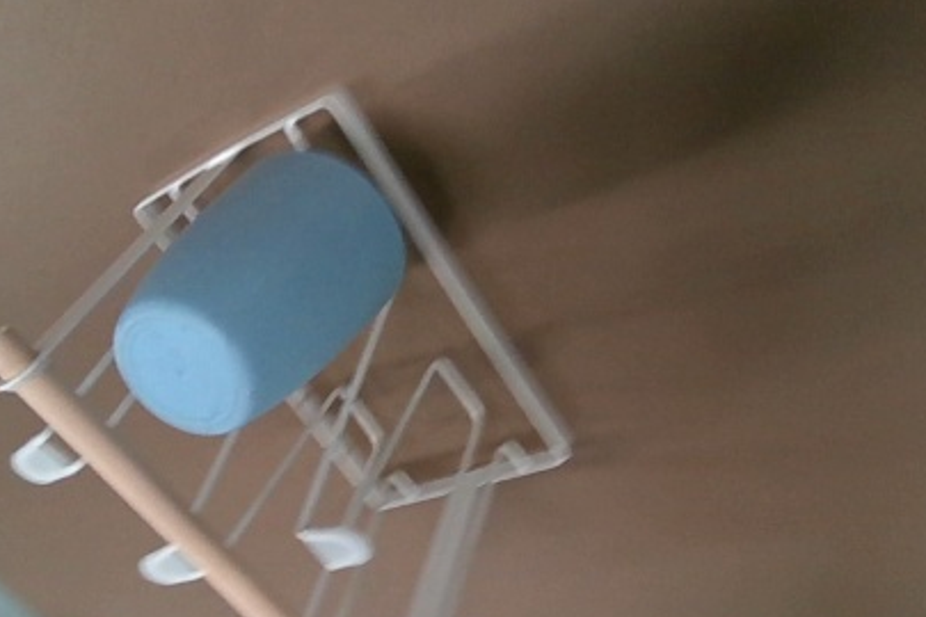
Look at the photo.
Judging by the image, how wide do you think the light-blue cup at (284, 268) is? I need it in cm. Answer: Approximately 7.0 cm.
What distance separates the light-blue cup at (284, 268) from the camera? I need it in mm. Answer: The light-blue cup at (284, 268) sits about 313 mm away.
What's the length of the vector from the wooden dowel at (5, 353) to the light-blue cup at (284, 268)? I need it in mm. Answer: Just about 95 mm.
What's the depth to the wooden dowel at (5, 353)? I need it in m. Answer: Roughly 0.282 m from the viewpoint.
